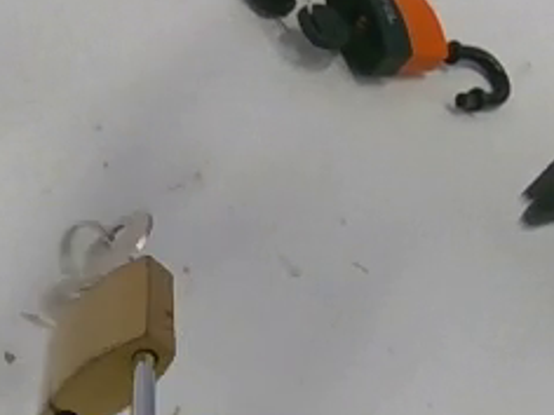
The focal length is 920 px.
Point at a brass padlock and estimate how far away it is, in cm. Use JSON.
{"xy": [116, 324], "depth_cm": 16.9}
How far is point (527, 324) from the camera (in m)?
0.36
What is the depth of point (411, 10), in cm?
39.0
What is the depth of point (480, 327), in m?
0.35
